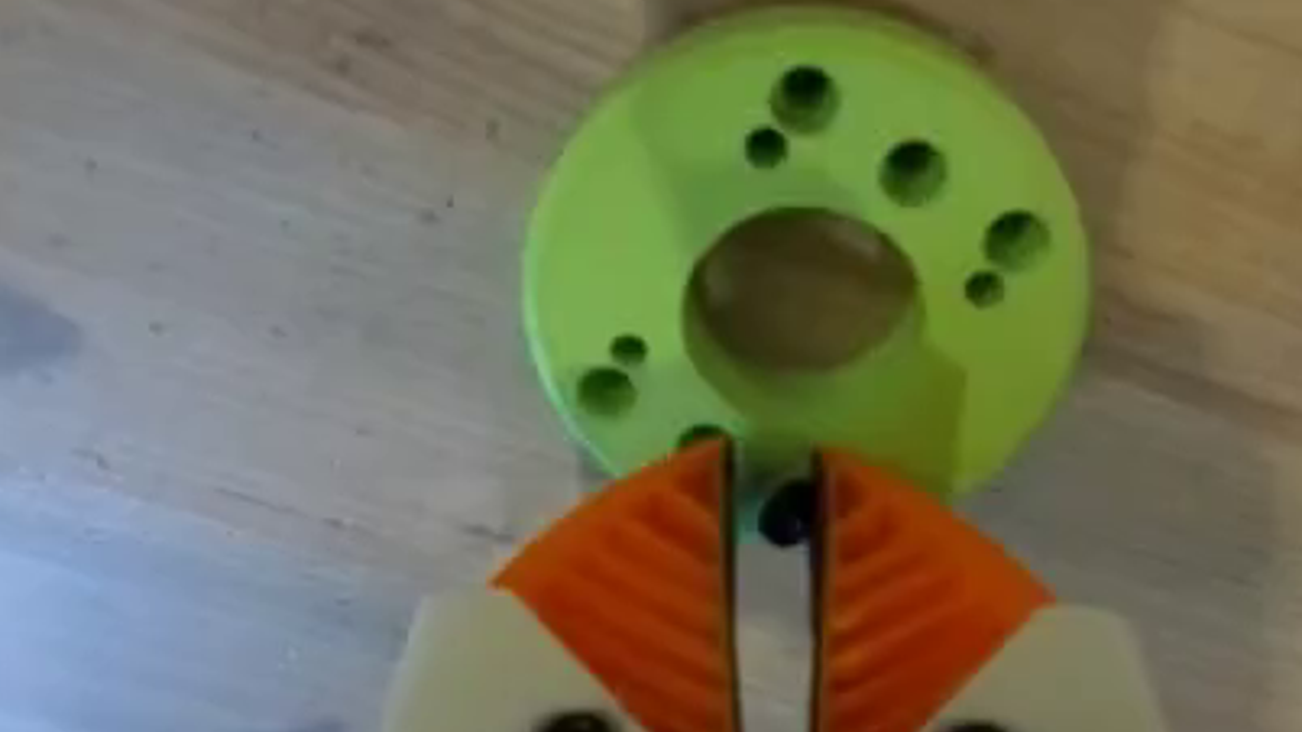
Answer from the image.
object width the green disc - 0.09 meters
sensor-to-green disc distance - 0.19 meters
